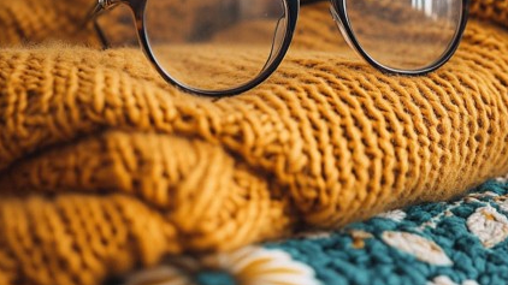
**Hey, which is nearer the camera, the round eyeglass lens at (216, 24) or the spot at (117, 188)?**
the spot at (117, 188)

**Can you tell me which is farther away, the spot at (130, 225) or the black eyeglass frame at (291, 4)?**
the black eyeglass frame at (291, 4)

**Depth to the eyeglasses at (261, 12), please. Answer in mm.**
478 millimeters

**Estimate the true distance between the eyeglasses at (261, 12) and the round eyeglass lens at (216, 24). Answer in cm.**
3.4 centimeters

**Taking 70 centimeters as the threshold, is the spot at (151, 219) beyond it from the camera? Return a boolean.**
false

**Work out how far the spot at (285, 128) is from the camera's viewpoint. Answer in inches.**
16.0 inches

